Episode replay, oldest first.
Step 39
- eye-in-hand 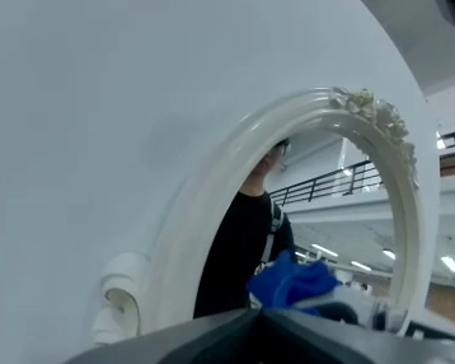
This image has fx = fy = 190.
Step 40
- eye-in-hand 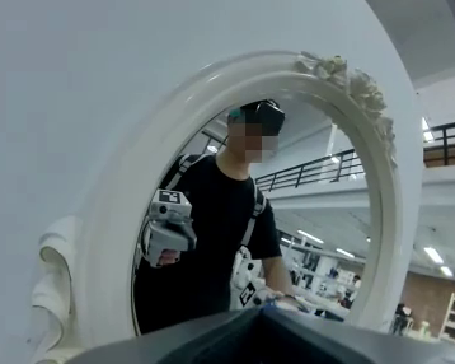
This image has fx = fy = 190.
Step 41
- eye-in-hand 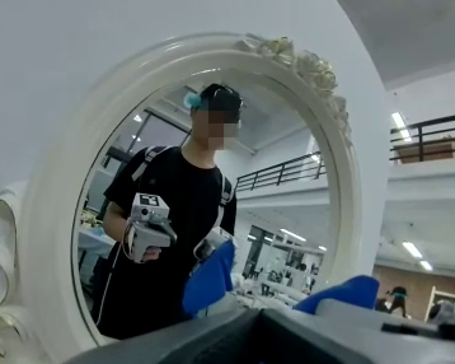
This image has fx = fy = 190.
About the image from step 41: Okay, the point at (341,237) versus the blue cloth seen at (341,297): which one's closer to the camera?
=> the blue cloth seen at (341,297)
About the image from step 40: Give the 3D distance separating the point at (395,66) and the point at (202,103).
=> 81.3 centimetres
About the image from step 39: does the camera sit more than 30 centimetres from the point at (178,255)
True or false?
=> false
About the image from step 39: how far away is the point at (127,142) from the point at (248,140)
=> 12.7 centimetres
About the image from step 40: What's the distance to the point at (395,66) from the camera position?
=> 52.4 centimetres
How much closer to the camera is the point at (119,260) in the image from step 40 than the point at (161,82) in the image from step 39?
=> 5.4 centimetres
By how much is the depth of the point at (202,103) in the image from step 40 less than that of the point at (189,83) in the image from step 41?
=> 8.4 centimetres
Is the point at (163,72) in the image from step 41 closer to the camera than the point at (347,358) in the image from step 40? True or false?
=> false
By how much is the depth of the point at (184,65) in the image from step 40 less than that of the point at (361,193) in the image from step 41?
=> 15.5 centimetres
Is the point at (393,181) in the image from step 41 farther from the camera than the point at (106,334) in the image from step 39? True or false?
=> true
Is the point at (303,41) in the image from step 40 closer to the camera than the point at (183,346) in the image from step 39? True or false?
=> false
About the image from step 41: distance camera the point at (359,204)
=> 35.9 centimetres
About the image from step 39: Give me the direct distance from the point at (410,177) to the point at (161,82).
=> 47.6 centimetres
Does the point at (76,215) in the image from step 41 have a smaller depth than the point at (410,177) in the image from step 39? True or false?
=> true
